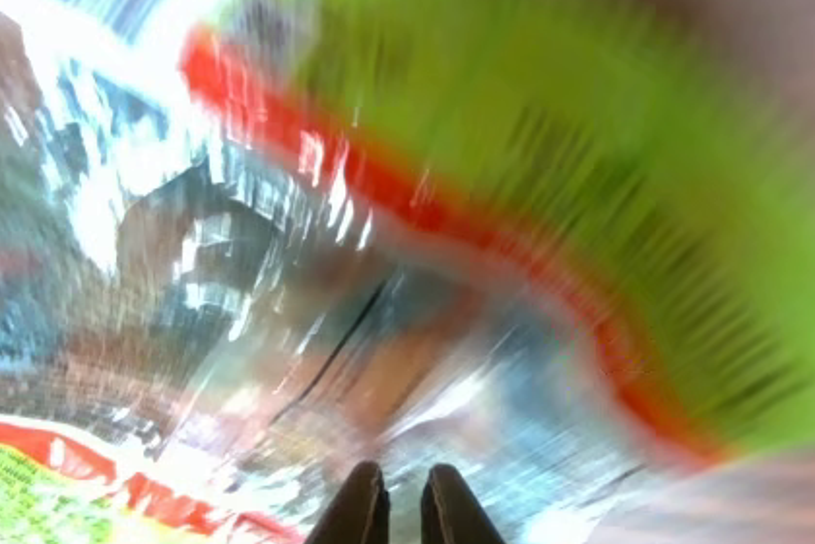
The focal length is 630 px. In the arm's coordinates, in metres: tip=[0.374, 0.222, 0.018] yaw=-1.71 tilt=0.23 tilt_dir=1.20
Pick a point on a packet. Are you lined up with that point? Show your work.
Packet: at (365, 210)
Going straight down, the gripper lands at: (427, 416)
Offset right in the image: about -0.011 m
Offset up in the image: about 0.038 m
Image right, in the arm's axes = (cos(yaw), sin(yaw)) = (cos(-1.71), sin(-1.71)) = (-0.139, -0.990)
Image up, in the arm's axes = (-sin(yaw), cos(yaw)) = (0.990, -0.139)
Move = offset right * image right + offset up * image up = -0.011 * (-0.139, -0.990) + 0.038 * (0.990, -0.139) = (0.039, 0.006) m
Target = tip + move = (0.374, 0.222) + (0.039, 0.006) = (0.413, 0.228) m
Distance to move = sqrt(0.039^2 + 0.006^2) = 0.039 m
Lined up (within 0.02 m)? 0.039 >= 0.02, so no
